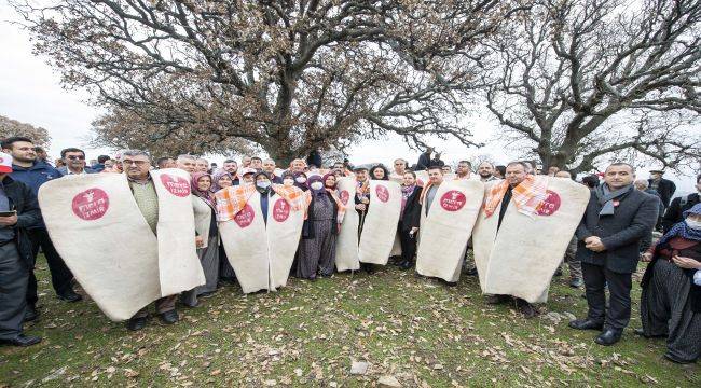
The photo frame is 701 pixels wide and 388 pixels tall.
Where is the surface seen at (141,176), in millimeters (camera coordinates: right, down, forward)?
(-2584, -220, 3670)

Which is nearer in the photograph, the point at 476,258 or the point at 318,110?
the point at 476,258

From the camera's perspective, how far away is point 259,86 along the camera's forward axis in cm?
1084

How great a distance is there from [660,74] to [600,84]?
4.13 metres

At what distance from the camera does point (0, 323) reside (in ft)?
11.0

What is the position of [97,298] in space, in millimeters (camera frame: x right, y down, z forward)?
(-2825, 1163, 3311)

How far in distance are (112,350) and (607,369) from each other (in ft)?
18.2

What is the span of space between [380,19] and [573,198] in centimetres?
789

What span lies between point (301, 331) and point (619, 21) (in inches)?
656

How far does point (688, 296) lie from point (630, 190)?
131 centimetres

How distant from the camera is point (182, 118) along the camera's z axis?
12.1 metres

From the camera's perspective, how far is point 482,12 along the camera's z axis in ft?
27.3

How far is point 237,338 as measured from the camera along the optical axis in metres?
3.60

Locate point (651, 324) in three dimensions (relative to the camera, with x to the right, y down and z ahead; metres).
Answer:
(3.93, 1.71, 3.86)

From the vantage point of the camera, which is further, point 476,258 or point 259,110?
point 259,110

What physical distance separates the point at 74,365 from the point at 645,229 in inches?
255

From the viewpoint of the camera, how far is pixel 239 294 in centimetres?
478

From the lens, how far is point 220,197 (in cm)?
455

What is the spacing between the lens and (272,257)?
475 cm

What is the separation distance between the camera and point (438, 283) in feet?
17.4

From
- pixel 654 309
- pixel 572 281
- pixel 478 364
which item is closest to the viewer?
pixel 478 364

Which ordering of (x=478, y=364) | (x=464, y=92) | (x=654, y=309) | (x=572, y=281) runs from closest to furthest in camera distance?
(x=478, y=364)
(x=654, y=309)
(x=572, y=281)
(x=464, y=92)

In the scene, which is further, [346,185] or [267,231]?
[346,185]
